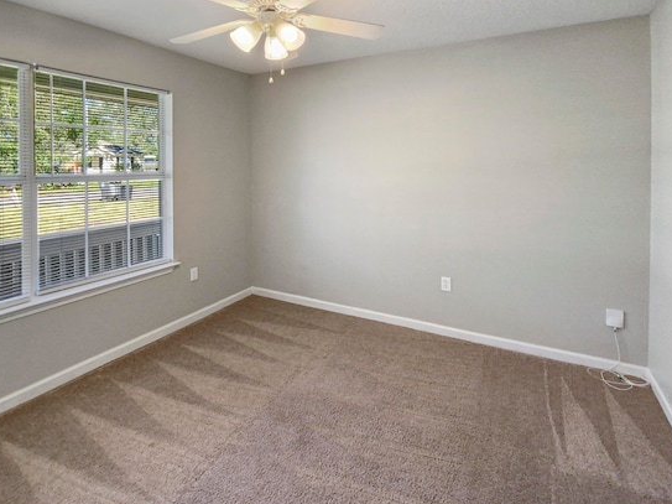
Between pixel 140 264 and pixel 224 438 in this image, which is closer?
pixel 224 438

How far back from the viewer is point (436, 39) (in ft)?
10.3

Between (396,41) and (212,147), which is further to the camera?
(212,147)

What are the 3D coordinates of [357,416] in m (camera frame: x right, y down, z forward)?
(0.12, 0.97, 2.43)

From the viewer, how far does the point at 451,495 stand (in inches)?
72.0

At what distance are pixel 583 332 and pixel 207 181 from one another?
11.0ft

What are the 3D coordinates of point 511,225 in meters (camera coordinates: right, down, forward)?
(1.35, -0.20, 3.24)

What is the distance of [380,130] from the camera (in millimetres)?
3692

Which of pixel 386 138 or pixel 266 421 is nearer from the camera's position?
pixel 266 421

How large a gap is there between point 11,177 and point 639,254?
13.2ft

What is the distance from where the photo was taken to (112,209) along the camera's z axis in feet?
10.2

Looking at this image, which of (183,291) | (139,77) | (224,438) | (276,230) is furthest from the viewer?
(276,230)

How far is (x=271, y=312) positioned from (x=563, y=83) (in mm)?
3061

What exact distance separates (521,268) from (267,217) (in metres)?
2.52

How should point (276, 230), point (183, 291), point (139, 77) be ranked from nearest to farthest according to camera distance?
point (139, 77) < point (183, 291) < point (276, 230)

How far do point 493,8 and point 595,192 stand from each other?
1405 millimetres

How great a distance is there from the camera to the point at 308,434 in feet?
7.40

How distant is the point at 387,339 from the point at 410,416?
43.2 inches

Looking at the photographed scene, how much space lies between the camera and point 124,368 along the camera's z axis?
2.93 meters

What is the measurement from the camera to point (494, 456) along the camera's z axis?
2.10m

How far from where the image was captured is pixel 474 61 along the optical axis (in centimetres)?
323

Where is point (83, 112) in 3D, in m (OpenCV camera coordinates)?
(-1.75, -0.97, 2.83)

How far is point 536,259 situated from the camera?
3.17m
